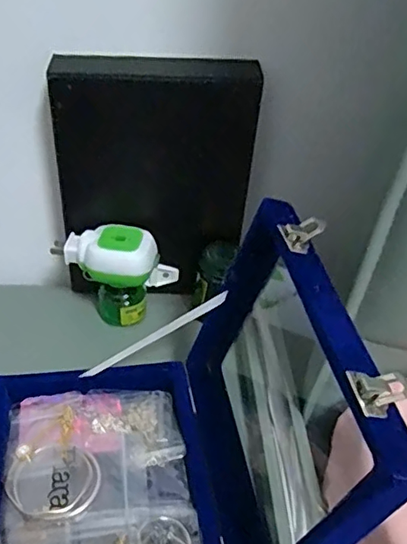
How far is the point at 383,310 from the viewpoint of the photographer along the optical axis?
1.162 feet

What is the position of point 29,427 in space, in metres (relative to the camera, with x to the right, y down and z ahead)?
(-0.134, 0.120, 0.393)

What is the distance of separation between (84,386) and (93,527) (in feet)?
0.399

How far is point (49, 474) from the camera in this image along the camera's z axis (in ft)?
1.167

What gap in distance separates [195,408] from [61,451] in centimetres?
10.6

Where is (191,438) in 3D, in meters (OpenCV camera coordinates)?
(-0.009, 0.125, 0.389)

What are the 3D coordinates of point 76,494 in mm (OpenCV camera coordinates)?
(-87, 152, 343)

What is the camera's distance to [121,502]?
0.343 m

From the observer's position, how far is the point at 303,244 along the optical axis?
1.061ft

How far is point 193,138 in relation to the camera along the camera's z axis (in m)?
0.480

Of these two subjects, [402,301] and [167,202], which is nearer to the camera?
[402,301]

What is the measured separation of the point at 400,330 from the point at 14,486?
0.278m

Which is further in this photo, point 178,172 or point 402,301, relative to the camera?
point 178,172

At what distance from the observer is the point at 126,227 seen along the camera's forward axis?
48.9 cm

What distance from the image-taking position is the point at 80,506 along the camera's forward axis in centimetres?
33.9

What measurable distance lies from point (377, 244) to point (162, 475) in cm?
20.9

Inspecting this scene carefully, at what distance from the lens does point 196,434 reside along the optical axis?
38.9cm

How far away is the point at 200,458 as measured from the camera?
1.223 ft

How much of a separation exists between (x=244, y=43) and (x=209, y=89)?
0.182ft

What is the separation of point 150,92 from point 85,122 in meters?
0.056

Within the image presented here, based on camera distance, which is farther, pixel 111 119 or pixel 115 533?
pixel 111 119
